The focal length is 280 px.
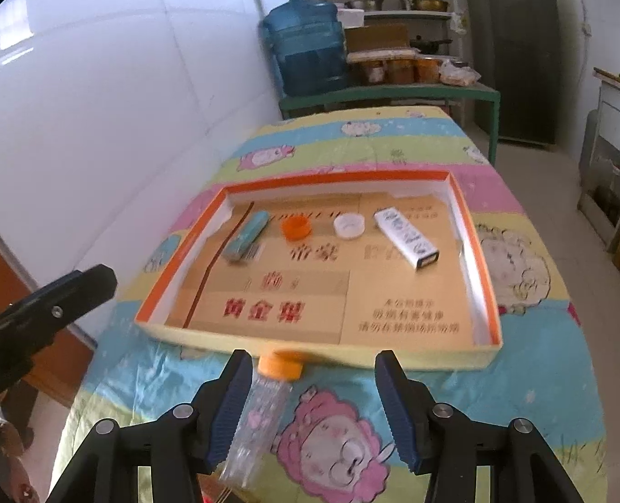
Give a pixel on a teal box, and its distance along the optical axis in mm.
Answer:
(248, 238), 300 mm

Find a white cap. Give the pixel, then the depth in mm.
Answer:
[348, 225], 280 mm

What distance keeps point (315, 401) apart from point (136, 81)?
499mm

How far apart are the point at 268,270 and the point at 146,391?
0.547 feet

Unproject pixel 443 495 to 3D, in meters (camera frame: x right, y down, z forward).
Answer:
(0.029, 0.052, 0.038)

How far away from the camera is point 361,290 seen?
0.761 feet

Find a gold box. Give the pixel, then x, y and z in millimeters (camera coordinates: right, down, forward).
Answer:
(230,497), at (-50, 146, 116)

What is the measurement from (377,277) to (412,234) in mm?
56

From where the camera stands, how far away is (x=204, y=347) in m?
0.215

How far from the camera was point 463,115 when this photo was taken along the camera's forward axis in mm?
1709

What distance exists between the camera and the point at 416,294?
21.8cm

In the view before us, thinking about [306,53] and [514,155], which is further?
[514,155]

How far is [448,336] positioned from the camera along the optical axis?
184 millimetres

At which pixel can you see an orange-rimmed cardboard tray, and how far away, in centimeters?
(476,244), 20.6 centimeters

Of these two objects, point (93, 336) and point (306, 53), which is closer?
point (93, 336)

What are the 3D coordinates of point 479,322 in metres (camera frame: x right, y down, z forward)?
(0.128, 0.050, 0.180)

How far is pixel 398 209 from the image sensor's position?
30.8 centimetres

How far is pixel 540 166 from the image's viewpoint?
4.256ft

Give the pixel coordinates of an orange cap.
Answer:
(297, 227)

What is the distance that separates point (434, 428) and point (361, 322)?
5.77 inches

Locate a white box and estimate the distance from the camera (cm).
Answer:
[406,238], 25.0 cm

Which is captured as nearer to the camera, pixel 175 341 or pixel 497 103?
pixel 175 341

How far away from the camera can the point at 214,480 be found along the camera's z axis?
126 millimetres
